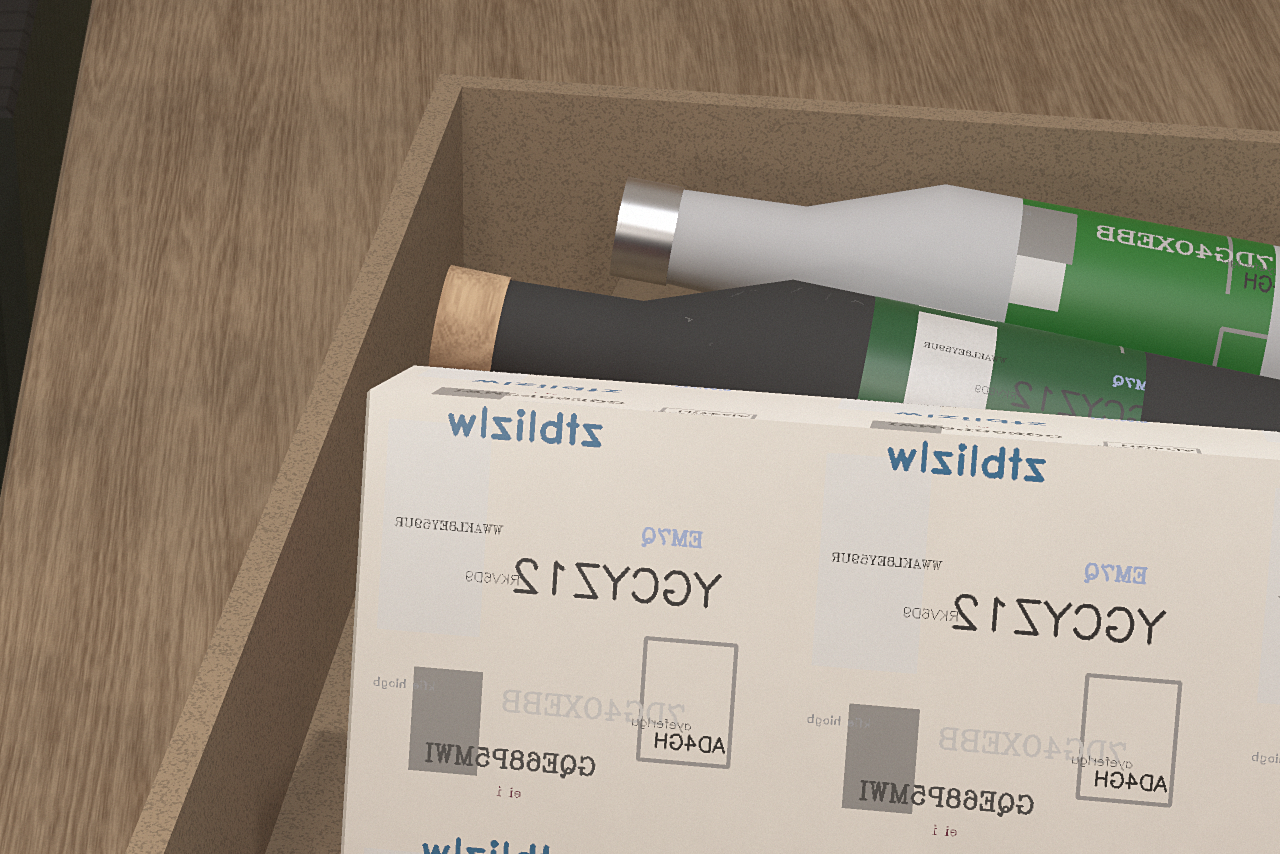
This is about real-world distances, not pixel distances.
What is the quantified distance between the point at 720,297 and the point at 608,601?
0.240 meters

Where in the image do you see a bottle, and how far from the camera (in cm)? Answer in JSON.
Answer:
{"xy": [975, 264], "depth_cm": 104.1}

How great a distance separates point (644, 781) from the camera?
0.757m

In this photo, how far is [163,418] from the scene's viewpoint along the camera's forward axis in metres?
1.118

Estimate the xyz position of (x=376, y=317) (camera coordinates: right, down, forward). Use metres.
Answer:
(-0.075, -0.031, 1.028)

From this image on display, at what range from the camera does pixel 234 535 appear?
3.482 ft

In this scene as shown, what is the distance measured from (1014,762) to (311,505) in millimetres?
267

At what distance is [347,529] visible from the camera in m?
1.008

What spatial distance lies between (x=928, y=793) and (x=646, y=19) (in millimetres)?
671

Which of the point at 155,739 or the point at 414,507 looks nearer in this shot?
the point at 414,507

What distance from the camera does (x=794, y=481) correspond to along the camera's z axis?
747 millimetres

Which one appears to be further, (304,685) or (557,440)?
(304,685)

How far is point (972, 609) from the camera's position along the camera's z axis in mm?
746

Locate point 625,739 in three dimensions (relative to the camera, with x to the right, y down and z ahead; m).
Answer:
(-0.003, 0.066, 0.756)

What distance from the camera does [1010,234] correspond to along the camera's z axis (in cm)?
104.5

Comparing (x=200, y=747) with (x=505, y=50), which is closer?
(x=200, y=747)

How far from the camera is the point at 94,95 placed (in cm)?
131.3

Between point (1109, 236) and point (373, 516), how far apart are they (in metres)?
0.357
